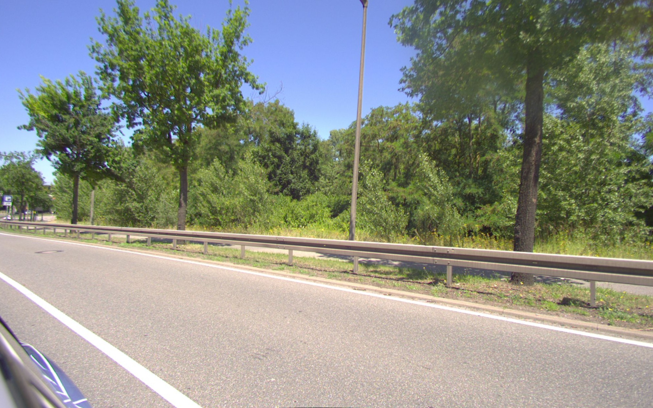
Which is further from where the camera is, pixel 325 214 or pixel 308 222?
pixel 325 214

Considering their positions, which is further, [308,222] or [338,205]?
[338,205]

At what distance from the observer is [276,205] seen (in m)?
26.9

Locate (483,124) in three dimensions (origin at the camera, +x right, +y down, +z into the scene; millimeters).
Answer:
(11487, -5371, 24058)

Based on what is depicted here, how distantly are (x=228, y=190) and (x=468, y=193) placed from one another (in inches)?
658

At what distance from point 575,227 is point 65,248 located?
64.1 feet

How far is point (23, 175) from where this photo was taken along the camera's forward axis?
2744 cm

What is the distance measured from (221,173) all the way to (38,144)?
421 inches

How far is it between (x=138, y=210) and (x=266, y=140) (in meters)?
14.2

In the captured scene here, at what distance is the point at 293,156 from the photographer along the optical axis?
3468cm

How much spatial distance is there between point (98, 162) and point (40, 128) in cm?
372

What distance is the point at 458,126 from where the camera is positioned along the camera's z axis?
20.3m

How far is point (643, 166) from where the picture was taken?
460 inches

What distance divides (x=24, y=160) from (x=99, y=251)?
23.2 metres

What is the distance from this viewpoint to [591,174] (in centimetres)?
1120

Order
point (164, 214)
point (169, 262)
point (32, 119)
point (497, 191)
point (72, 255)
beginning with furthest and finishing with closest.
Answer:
point (164, 214)
point (32, 119)
point (497, 191)
point (72, 255)
point (169, 262)

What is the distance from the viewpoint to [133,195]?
27.8 metres

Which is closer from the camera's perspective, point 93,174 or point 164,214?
point 93,174

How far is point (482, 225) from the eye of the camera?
52.6 ft

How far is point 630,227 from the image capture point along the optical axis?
11.1 m

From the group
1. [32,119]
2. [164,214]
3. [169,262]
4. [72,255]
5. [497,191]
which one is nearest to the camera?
[169,262]

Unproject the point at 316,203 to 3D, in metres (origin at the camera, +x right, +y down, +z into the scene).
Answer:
(-0.41, 0.08, 26.25)

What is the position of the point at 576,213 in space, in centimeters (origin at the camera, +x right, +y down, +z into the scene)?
(797, 33, 1061)
